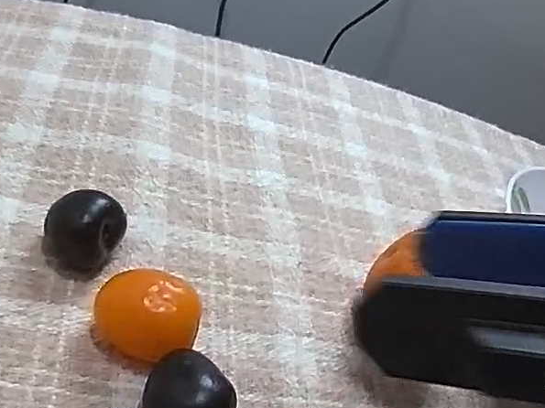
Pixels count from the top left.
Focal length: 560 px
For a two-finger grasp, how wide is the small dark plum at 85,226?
2.2 cm
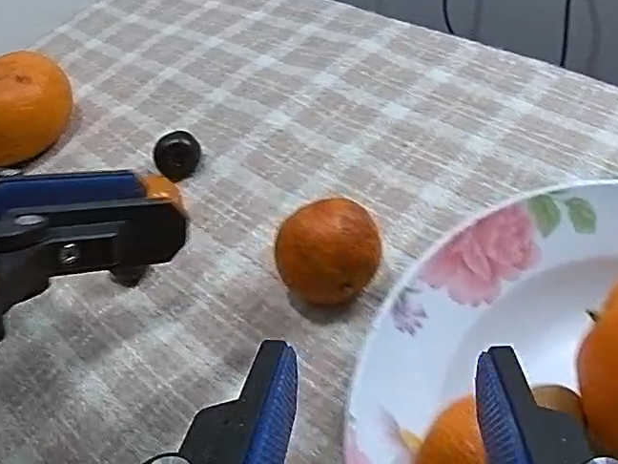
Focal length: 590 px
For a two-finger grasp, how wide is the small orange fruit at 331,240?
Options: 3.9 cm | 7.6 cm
3.9 cm
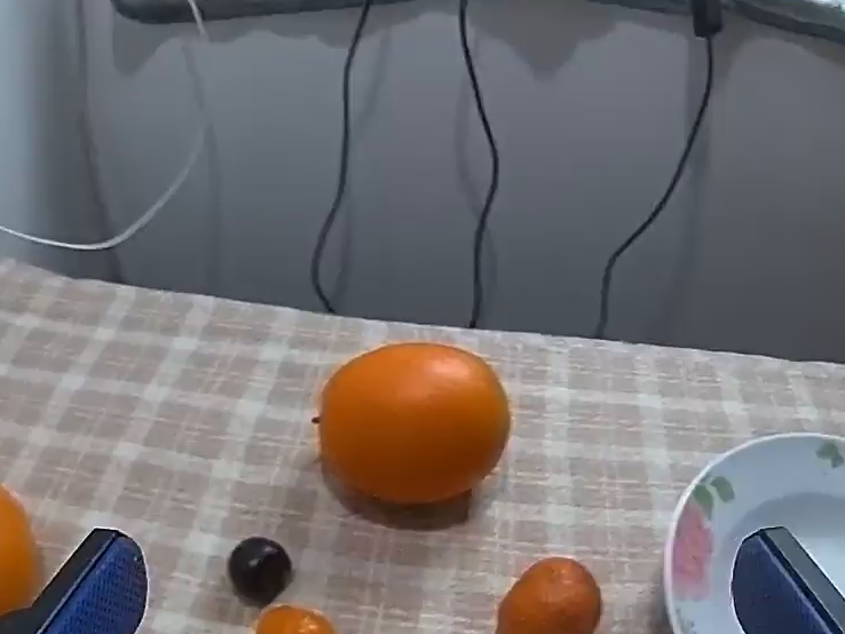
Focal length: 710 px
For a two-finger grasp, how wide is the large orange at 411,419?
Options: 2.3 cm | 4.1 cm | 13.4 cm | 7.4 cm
7.4 cm
